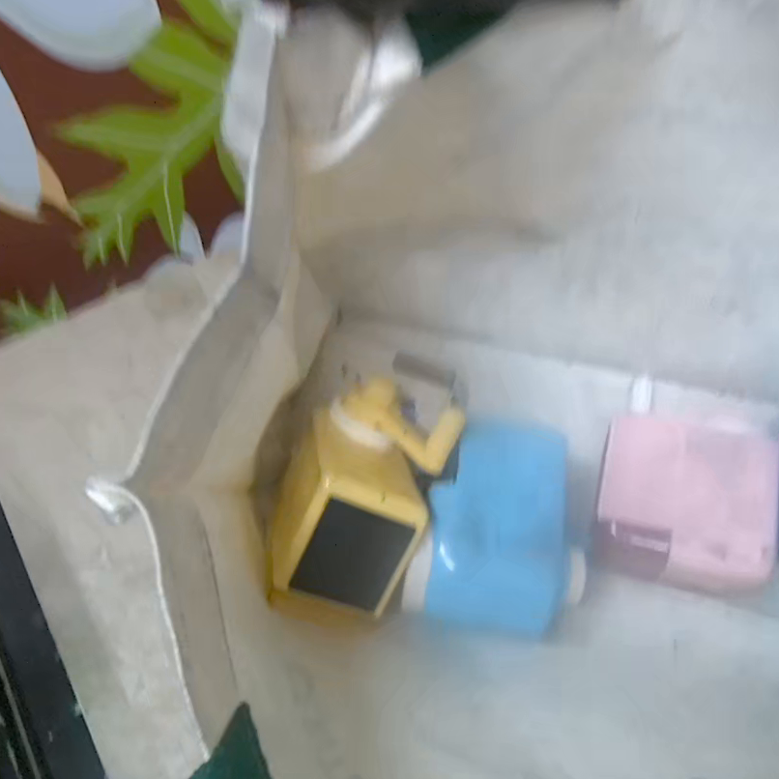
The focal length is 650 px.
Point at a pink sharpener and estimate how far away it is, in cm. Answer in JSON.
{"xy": [685, 526], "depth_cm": 28.9}
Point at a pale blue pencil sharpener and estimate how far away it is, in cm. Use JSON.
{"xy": [492, 574], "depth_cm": 26.8}
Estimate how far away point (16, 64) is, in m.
0.404
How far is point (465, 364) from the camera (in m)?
0.360
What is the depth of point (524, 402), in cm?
35.1
